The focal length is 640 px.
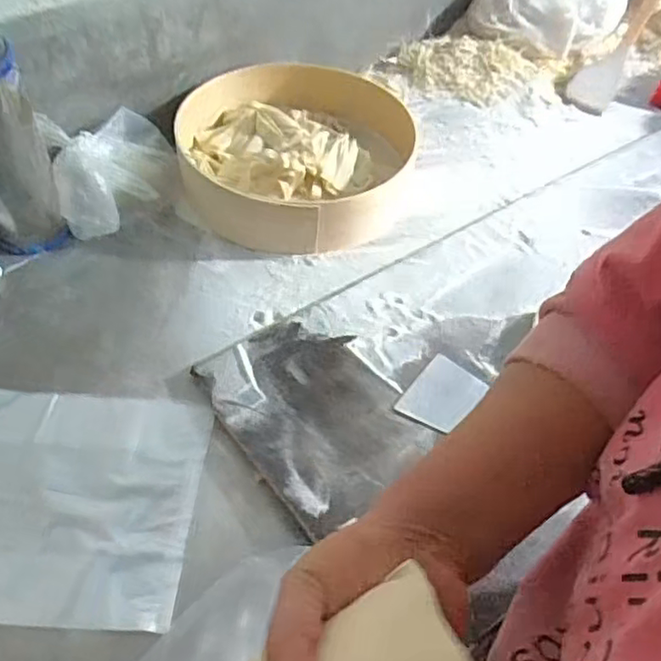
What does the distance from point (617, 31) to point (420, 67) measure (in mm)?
432

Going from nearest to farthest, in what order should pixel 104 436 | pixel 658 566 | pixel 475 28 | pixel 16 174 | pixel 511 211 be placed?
pixel 658 566, pixel 104 436, pixel 16 174, pixel 511 211, pixel 475 28

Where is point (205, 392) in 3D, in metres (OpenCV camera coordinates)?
(-0.124, 0.063, 0.622)

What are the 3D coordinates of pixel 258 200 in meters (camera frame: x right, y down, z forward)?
(-0.082, -0.144, 0.740)

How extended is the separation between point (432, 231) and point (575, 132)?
38.9cm

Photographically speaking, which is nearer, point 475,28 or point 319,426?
point 319,426

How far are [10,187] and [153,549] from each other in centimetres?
43.5

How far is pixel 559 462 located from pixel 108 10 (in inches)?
27.95

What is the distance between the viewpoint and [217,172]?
868 millimetres

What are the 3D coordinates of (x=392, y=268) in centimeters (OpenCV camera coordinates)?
(7.4, -7.1, 78.0)

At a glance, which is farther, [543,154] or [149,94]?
[543,154]

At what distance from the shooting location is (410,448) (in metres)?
0.588

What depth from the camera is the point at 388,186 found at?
0.816 metres

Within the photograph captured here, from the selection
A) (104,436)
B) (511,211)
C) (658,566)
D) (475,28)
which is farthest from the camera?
(475,28)

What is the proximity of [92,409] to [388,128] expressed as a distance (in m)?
0.621

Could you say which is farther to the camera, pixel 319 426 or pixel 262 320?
pixel 262 320

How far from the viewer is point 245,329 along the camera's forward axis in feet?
2.331

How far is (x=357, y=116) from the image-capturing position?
97.5 centimetres

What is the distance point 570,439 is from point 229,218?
1.819 ft

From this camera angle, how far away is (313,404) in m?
0.620

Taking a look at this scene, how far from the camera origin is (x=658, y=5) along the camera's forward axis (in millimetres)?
1319

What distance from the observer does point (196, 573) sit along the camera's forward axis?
49.8 cm

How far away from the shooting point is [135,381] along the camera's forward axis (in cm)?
63.8
